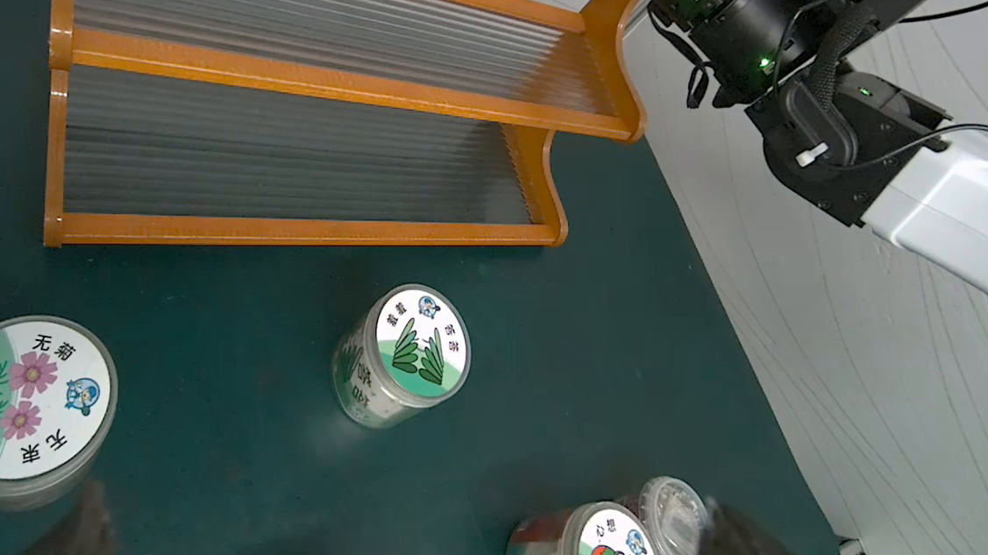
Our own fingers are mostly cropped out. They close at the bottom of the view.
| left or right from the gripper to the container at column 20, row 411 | left |
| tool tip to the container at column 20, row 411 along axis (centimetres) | 16.0 |
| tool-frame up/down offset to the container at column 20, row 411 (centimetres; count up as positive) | -13.5 |
